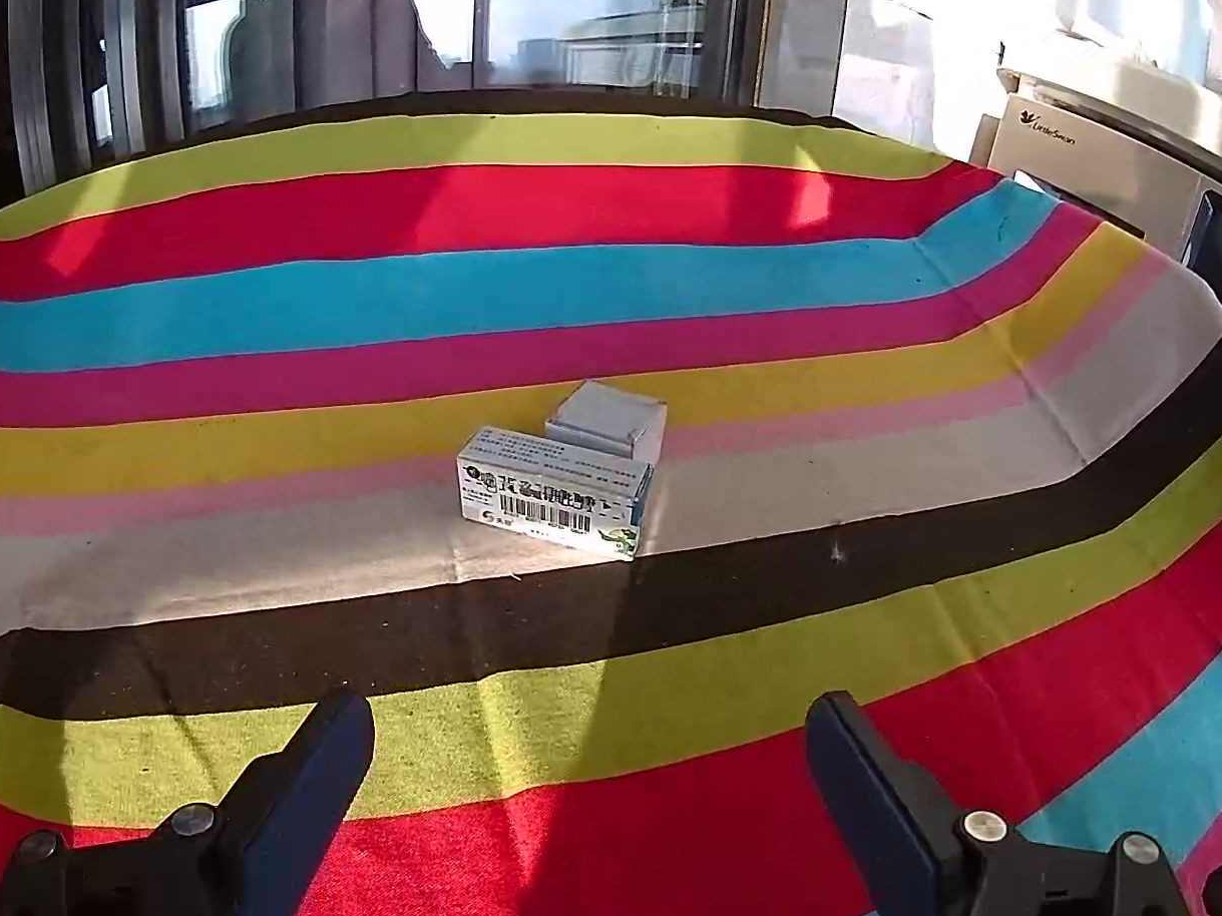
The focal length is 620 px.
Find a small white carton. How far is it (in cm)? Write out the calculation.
Pixel: (526, 484)
Edge pixels: (457, 467), (643, 513)
Span in pixels = √((643 - 457)² + (513 - 467)²) = 192 px
True span ≈ 7.4 cm
Depth = focal length · true span / span in pixels = 620 · 7.4 / 192 = 23.9 cm
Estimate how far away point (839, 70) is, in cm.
37.7
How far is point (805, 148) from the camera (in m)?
0.40
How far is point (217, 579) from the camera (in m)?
0.22
